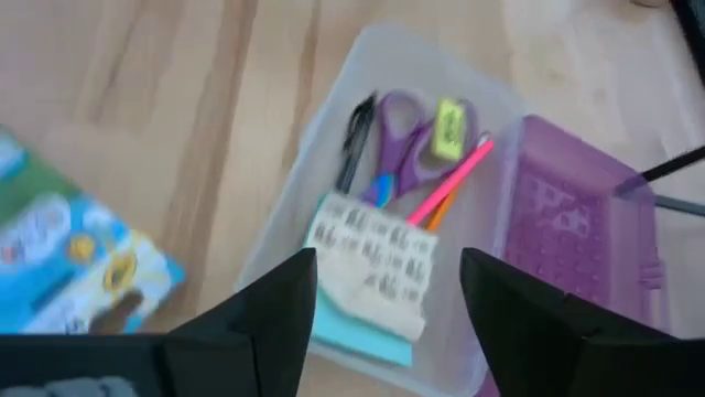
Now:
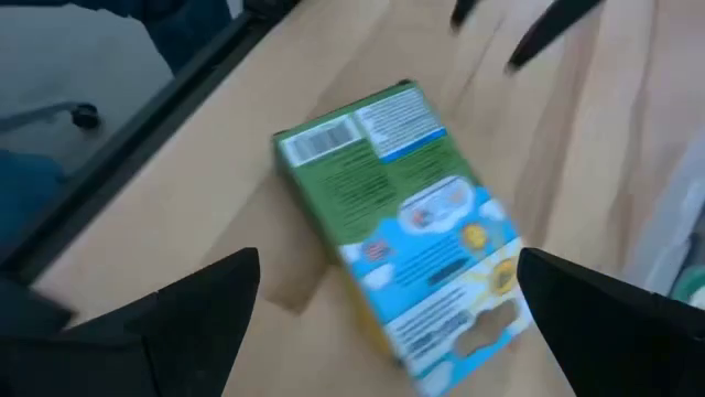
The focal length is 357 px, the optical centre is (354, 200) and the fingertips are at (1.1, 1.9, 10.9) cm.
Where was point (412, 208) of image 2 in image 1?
out of view
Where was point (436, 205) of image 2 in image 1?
[31, 232]
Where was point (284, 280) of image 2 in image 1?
out of view
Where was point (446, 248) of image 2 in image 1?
[49, 269]
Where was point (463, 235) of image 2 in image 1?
[67, 250]
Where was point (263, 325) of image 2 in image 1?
out of view
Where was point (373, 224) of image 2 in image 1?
out of view
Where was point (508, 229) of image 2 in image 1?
[117, 227]
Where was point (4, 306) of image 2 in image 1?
out of view
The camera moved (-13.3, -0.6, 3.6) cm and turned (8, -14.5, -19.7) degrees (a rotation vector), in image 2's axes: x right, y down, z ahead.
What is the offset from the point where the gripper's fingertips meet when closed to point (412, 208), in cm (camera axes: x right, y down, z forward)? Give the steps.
Match in image 1: out of view, so can't triangulate
Depth: about 14.4 cm
Right of the camera = (x - centre x) * depth / focal length = (412 - 354) * 14.4 / 357 = 2.3 cm
Down from the camera = (y - centre y) * depth / focal length = (208 - 200) * 14.4 / 357 = 0.3 cm
From the fingertips = (right, down, depth) - fingertips = (2.3, 0.3, 14.4) - (1.1, 1.9, 10.9) = (1.2, -1.6, 3.5) cm
If I closed now, would that point be between the fingertips? no
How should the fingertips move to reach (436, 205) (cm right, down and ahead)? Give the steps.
Match in image 1: (31, 232)
Lens distortion: small
Corrected for the turn = (31, 232) rotated by (-8, 14.5, 19.7) degrees = (164, 193)
Disparity in x = 164 - 436 = -272 px
Pixels from centre = 164 - 354 = -190 px
Depth = (focal length * move right - pixels from centre * move ahead) / disparity = (357 * (-13.3) - (-190) * 3.6) / (-272) = (-4748.1 - (-684)) / (-272) = -4064.1 / (-272) = 14.9 cm
Right of the camera = (x - centre x) * depth / focal length = (436 - 354) * 14.9 / 357 = 3.4 cm
Down from the camera = (y - centre y) * depth / focal length = (205 - 200) * 14.9 / 357 = 0.2 cm
From the fingertips = (right, down, depth) - fingertips = (3.4, 0.2, 14.9) - (1.1, 1.9, 10.9) = (2.3, -1.7, 4.0) cm
If I closed now, would that point be between the fingertips? no
